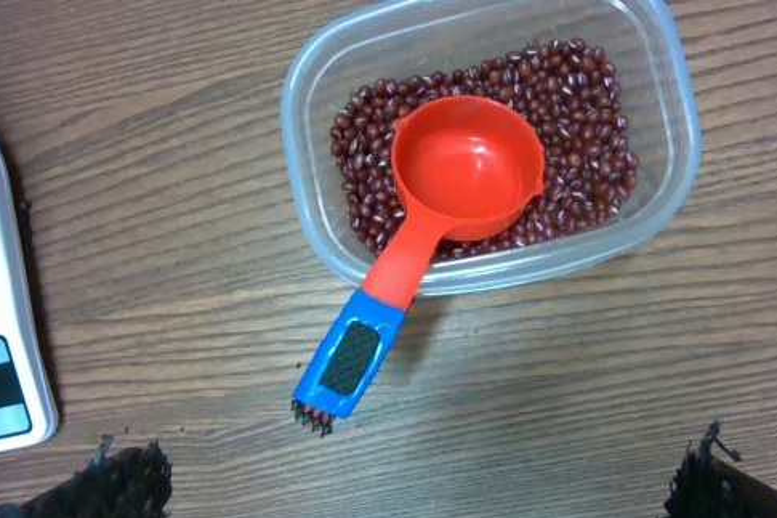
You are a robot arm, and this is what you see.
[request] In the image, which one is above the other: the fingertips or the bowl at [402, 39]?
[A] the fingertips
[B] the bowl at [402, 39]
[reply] [B]
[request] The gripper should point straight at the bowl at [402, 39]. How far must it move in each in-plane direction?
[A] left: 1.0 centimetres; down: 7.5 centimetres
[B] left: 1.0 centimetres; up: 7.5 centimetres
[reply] [B]
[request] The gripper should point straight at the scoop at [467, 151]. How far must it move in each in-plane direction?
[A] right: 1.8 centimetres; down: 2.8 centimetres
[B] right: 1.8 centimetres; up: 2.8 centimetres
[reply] [B]
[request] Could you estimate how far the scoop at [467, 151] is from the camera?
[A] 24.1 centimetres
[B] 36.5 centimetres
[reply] [A]
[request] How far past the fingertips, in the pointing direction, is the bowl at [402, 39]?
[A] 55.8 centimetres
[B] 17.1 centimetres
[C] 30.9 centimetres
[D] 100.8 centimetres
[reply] [B]
